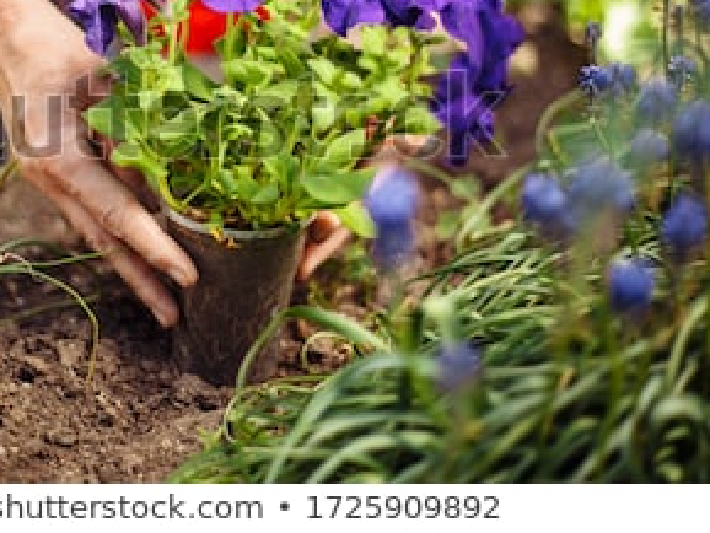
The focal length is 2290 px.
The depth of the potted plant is 1.2 m.
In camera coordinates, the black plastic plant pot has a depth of 1.3 m.
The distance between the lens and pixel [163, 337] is 1.4 m.
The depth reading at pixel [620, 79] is 1.2 m.
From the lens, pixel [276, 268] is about 1.3 m away.
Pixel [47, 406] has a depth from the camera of 1.3 m.
